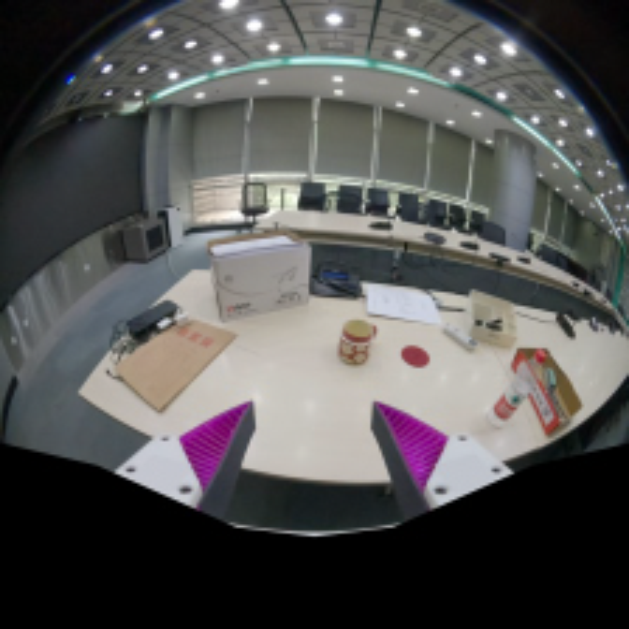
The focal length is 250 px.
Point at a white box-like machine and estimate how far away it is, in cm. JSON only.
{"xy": [259, 273], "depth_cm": 73.2}
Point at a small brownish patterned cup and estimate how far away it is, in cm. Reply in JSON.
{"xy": [358, 338], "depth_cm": 59.5}
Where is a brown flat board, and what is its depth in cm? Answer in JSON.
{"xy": [175, 360], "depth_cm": 58.8}
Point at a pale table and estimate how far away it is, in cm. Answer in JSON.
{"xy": [296, 394], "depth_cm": 54.6}
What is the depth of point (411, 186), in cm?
485.7
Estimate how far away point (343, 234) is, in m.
1.96
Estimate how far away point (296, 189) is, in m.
4.79
